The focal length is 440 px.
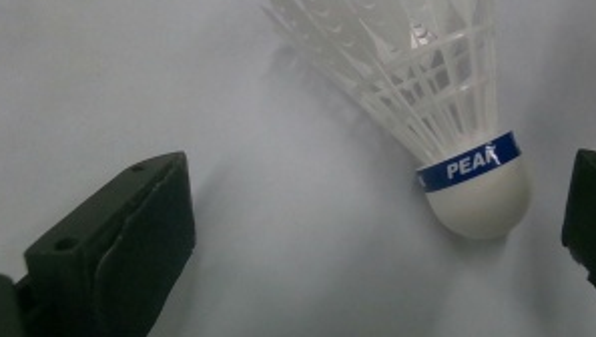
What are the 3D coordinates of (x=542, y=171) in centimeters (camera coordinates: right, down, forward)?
(7.5, 0.1, 12.8)

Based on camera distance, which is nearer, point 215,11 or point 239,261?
point 239,261

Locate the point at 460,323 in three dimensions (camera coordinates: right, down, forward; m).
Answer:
(0.041, 0.039, 0.107)

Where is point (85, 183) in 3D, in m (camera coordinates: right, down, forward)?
(-0.051, 0.003, 0.111)

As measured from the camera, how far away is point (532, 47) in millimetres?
148

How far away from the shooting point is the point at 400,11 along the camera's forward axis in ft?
0.300

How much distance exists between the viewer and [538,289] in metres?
0.113

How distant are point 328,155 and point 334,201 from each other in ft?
0.044

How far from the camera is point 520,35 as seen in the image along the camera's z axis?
0.493 ft

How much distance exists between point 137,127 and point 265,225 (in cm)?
4.3

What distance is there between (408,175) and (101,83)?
0.290 ft

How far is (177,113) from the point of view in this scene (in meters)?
0.121

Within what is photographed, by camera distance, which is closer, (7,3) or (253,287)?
(253,287)

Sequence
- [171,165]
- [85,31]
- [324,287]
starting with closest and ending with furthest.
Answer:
[171,165] < [324,287] < [85,31]

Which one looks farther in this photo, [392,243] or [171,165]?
[392,243]

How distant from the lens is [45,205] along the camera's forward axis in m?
0.107

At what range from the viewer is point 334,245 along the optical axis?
112 mm

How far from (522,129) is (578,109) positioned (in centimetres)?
2.6

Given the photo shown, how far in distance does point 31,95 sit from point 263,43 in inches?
2.52

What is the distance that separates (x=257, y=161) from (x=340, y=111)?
29 mm

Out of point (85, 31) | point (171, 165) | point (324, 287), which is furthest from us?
point (85, 31)

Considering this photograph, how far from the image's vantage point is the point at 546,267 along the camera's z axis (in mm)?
116

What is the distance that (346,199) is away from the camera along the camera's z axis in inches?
4.61
